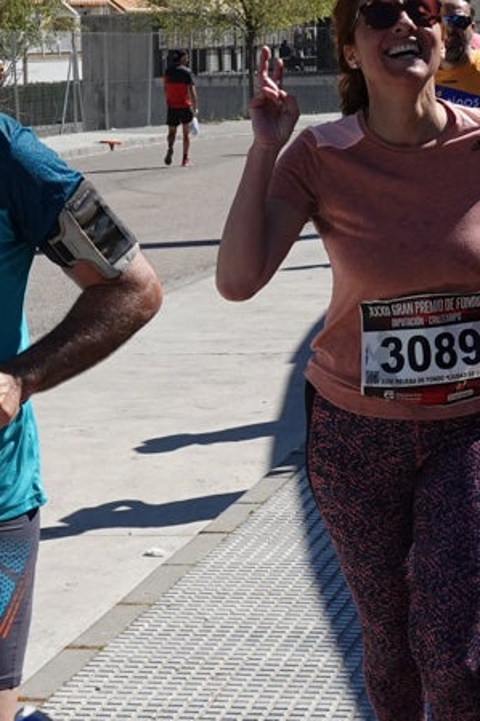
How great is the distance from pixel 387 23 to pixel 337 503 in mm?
969

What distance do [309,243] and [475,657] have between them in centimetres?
1680

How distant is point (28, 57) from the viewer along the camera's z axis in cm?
4318

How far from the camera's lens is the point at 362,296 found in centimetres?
438

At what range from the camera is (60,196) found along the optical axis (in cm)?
365

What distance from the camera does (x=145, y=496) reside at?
888 centimetres

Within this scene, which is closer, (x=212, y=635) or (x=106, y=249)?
(x=106, y=249)

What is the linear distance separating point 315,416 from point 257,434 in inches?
228

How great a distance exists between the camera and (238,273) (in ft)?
14.1

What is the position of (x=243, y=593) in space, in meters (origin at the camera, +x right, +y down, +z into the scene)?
(0.01, 0.76, 7.10)

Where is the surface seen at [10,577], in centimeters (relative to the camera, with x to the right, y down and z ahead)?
(-40, 37, 372)

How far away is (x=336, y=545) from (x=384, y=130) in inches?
33.9

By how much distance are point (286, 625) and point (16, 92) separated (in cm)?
3610

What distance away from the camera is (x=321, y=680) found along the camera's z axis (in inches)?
240

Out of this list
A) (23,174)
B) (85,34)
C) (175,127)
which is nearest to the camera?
(23,174)

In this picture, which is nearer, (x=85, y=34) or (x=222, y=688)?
(x=222, y=688)

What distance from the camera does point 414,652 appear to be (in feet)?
14.6

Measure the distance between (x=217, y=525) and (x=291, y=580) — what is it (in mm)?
954

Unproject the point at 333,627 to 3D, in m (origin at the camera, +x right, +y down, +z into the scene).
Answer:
(0.29, 0.82, 6.66)

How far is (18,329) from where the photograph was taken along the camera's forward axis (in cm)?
372

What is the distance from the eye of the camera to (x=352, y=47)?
437 cm

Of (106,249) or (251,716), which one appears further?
(251,716)

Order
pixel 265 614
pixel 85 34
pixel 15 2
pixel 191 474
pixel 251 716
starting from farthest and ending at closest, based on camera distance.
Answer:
pixel 15 2 > pixel 85 34 > pixel 191 474 > pixel 265 614 > pixel 251 716
